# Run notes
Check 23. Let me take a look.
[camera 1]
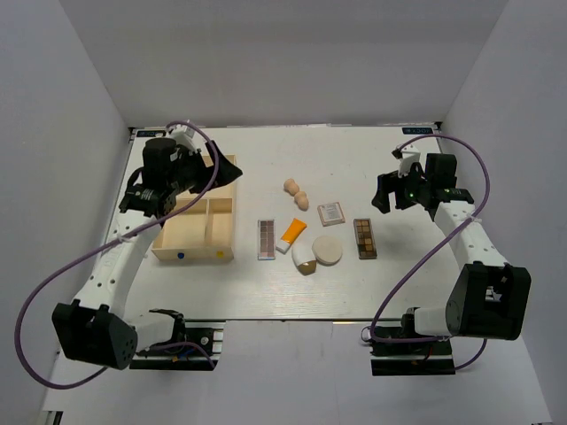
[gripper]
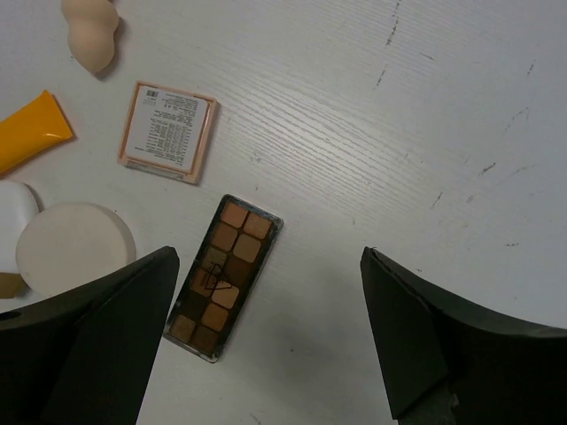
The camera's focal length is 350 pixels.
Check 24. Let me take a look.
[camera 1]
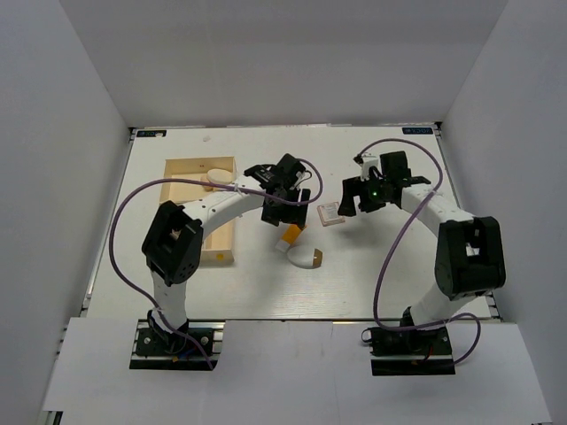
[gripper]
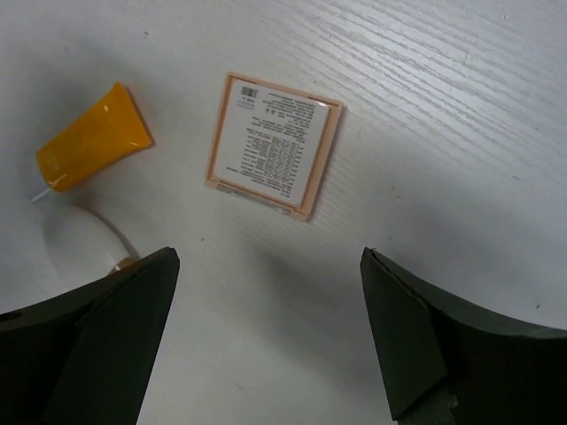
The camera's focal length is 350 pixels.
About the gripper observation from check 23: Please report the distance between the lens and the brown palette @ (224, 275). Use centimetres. 27.8
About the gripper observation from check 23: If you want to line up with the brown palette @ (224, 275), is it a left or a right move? left
